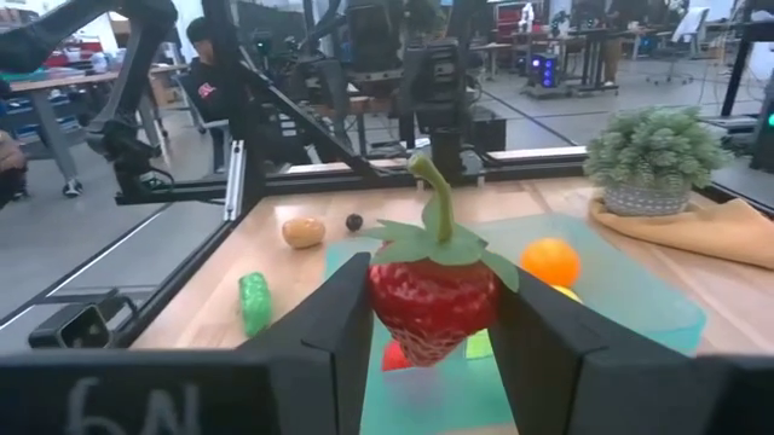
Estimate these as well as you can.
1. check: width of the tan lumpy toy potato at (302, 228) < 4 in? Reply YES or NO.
YES
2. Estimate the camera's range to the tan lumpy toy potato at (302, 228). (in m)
0.519 m
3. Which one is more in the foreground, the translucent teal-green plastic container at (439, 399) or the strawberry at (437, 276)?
the strawberry
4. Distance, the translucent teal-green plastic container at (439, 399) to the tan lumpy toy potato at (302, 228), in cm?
32.6 cm
